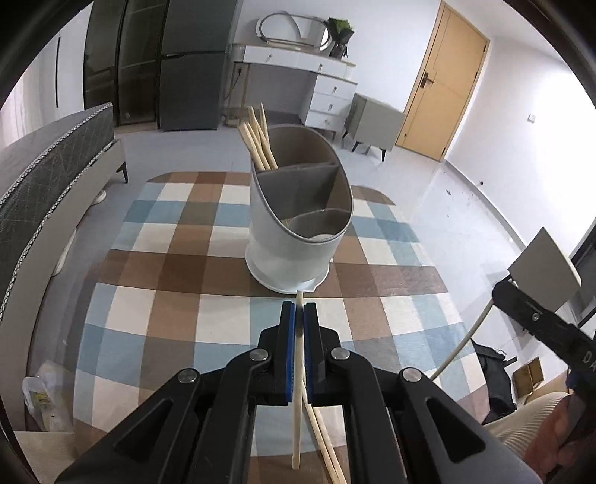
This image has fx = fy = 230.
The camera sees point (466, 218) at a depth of 1.48 meters.
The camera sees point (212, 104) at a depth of 1.35 meters.
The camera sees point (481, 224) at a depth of 1.53 meters.
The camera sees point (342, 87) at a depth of 1.43 meters.
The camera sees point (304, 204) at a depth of 0.27 meters.
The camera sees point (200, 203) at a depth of 0.38 meters.
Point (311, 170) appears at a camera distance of 0.24 meters.
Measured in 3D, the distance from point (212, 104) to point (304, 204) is 1.63 meters.
